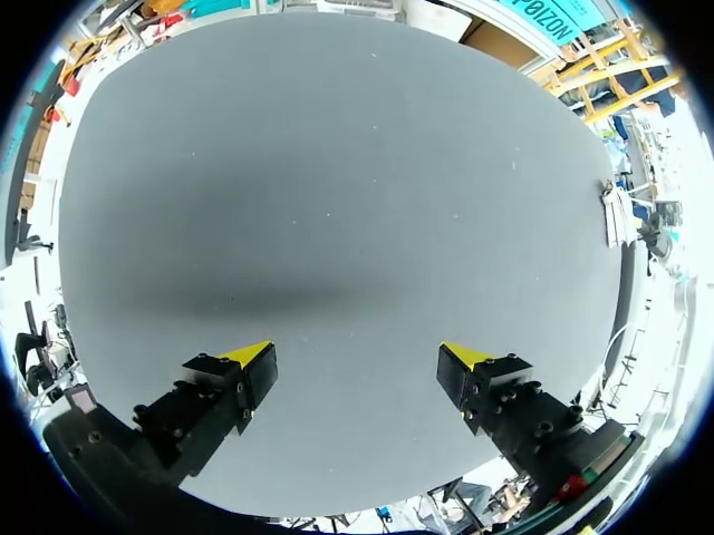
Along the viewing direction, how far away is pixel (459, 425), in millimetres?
Its depth is about 235 millimetres.
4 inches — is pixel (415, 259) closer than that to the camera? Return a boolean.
false
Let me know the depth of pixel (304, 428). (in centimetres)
Roughly 19.1 centimetres.
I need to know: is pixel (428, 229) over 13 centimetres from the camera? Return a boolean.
true
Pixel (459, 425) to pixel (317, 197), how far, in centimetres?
It comes to 31.4 centimetres.
